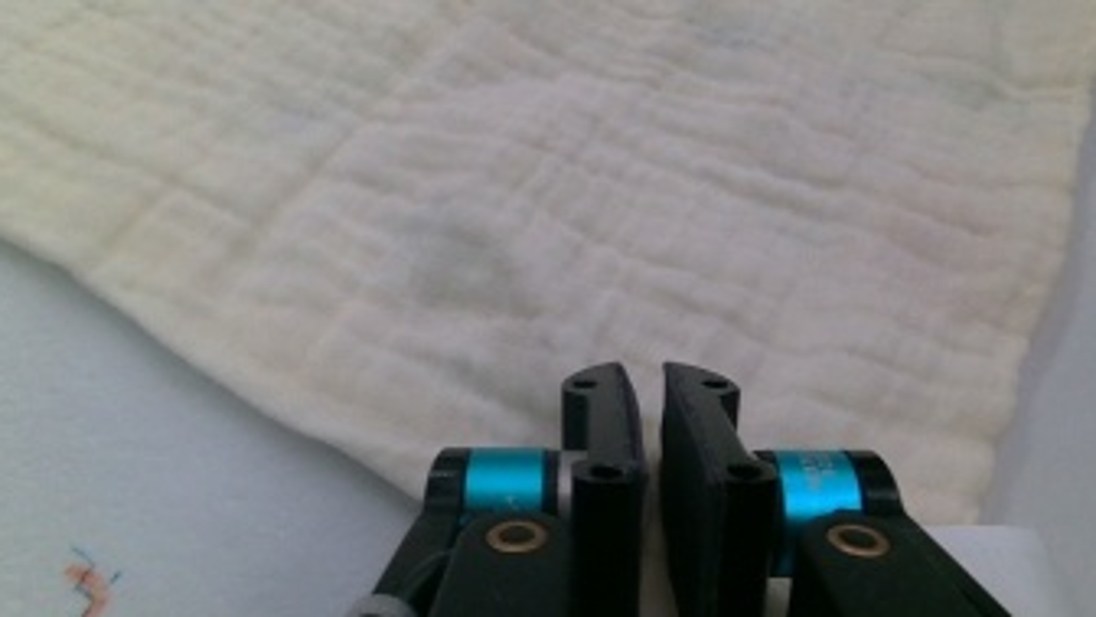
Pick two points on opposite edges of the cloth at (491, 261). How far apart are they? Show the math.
Real size ≈ 19.4 cm
Edges: (57, 261), (1058, 261)
Apparent size = 1058 - 57 = 1001 px
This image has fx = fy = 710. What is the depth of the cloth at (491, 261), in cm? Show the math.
Depth = focal length · real size / apparent size = 710 · 19.4 / 1001 = 13.8 cm
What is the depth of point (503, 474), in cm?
8.1
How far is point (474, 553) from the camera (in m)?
0.066
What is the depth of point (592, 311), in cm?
12.9
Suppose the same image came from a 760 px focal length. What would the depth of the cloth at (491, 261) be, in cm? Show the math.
Depth = focal length · real size / apparent size = 760 · 19.4 / 1001 = 14.7 cm
